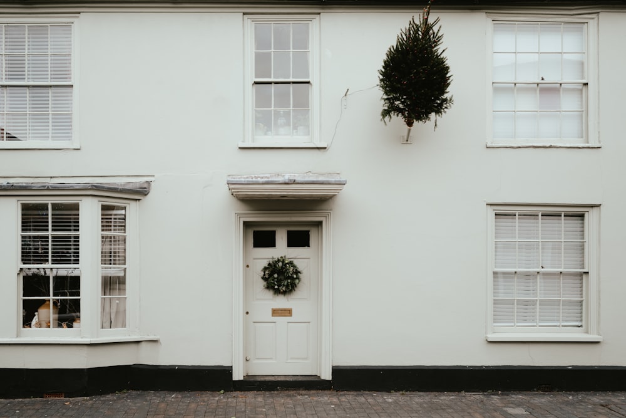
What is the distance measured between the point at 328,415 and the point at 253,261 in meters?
2.53

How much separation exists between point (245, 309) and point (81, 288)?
7.70 feet

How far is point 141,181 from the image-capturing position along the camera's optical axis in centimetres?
783

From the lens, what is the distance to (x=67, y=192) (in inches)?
295

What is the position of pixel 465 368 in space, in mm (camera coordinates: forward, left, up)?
(7828, -2233, -2339)

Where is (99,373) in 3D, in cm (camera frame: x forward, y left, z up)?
(755, 302, -232)

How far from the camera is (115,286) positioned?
25.5 ft

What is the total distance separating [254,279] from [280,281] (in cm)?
43

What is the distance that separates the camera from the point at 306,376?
315 inches

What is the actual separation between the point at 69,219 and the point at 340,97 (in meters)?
4.29

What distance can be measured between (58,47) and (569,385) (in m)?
9.06

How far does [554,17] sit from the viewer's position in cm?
805

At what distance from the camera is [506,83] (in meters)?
8.05

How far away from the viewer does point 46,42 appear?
795 centimetres

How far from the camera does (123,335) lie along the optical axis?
7.73 metres

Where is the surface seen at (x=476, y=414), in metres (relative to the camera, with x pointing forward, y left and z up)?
(6.91, -2.11, -2.66)

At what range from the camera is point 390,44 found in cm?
791

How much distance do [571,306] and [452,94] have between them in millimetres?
3660
